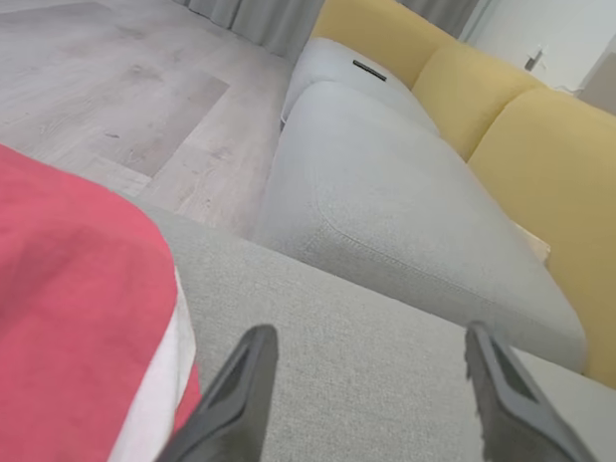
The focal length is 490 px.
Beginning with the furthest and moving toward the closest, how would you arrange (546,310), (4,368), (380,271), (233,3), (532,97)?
(233,3) → (532,97) → (546,310) → (380,271) → (4,368)

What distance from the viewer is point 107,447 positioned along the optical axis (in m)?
0.183

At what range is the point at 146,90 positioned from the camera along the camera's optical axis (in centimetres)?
180.8

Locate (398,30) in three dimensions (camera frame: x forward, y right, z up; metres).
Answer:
(2.718, 0.493, 1.072)

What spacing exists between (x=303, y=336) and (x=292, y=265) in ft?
0.389

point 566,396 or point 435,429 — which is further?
point 566,396

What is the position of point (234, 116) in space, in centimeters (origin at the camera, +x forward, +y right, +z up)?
(200.3, -27.7, 43.5)

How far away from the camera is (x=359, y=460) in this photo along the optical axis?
0.269m

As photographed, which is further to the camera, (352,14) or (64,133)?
(352,14)

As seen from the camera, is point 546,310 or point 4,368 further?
point 546,310

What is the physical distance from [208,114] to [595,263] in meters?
1.436

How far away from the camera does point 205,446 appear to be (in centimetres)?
7.3

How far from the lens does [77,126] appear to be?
134.8 cm

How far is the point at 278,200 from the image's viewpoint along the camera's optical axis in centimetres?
86.7

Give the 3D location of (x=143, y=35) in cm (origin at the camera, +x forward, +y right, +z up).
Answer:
(242.2, -73.4, 87.9)

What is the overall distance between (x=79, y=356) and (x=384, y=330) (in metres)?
0.272

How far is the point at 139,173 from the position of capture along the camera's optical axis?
4.182 ft

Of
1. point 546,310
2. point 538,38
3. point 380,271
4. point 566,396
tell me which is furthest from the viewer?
point 538,38

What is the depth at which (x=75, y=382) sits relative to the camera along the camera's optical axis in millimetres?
185

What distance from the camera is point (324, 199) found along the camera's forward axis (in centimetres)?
73.7

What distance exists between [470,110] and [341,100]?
0.710m

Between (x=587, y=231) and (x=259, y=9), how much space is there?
3.089 m

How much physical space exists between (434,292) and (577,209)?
0.553 meters
